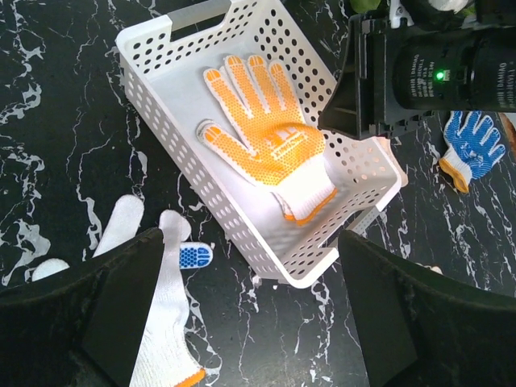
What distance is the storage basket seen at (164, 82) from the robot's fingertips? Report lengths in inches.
11.6 inches

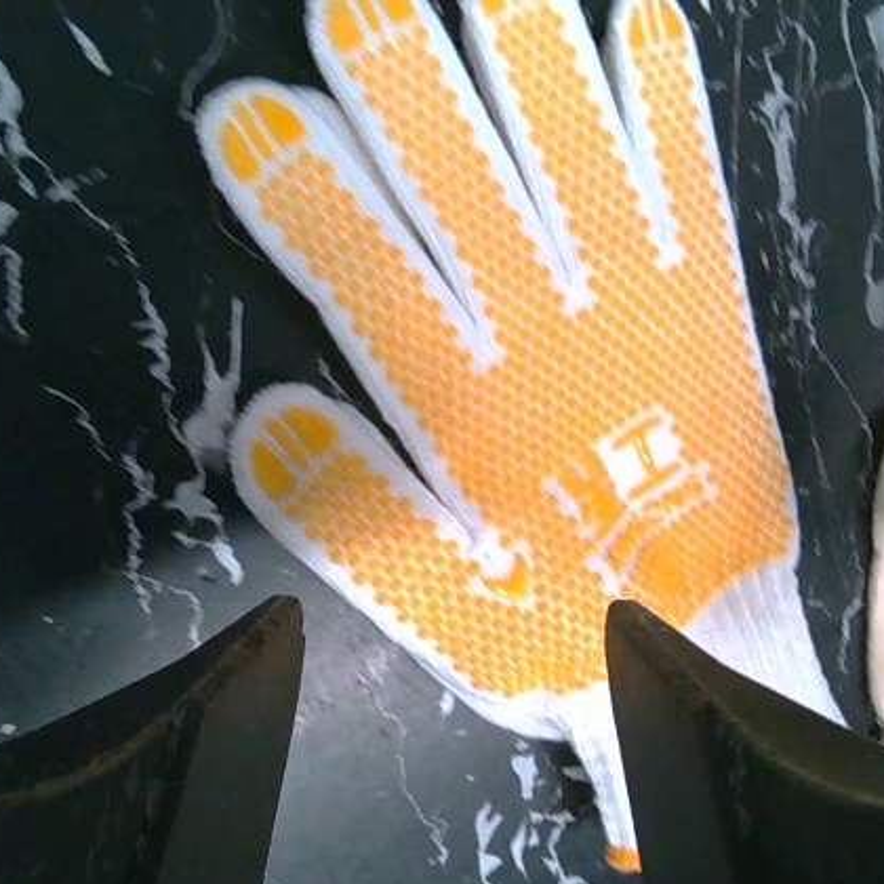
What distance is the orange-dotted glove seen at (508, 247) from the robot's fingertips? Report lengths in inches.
3.6 inches

